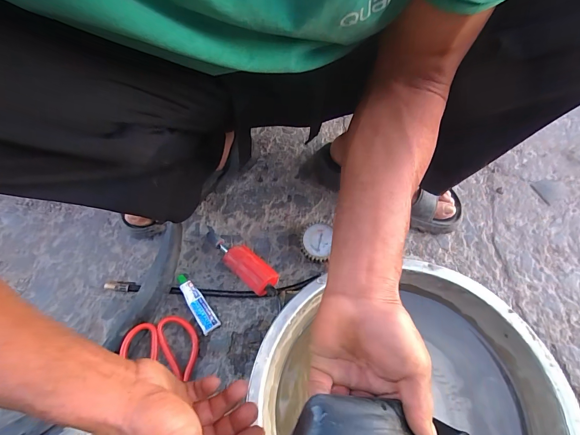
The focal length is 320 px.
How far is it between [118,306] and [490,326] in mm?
554

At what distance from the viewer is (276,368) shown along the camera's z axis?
401 millimetres

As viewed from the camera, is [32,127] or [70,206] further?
[70,206]

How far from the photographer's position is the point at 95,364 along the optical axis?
0.769 ft

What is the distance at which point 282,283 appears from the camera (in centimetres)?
53.0

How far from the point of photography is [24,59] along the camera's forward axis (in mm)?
207

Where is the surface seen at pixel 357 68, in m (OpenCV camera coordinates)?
(0.094, -0.205, 0.438)

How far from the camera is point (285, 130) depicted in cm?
68.0

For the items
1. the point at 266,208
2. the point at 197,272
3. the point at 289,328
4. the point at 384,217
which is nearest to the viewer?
the point at 384,217

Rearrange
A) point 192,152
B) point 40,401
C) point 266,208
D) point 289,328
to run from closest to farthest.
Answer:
1. point 40,401
2. point 289,328
3. point 192,152
4. point 266,208

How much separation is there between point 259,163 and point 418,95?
0.380m

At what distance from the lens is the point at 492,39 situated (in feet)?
0.959

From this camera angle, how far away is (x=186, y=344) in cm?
47.7

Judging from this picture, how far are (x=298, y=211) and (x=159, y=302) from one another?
0.280m

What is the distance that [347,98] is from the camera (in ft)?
1.464

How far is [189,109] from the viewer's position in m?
0.337

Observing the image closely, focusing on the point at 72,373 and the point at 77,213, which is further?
the point at 77,213

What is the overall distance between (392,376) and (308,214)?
36.8 centimetres

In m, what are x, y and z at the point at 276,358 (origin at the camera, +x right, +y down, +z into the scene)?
(-0.016, 0.179, 0.399)

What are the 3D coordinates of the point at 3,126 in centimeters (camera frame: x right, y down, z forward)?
(-18.3, -5.8, 20.4)

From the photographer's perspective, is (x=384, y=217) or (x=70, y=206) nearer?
(x=384, y=217)

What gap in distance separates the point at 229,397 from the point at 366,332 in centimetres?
15.5

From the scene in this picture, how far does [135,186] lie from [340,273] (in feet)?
0.912
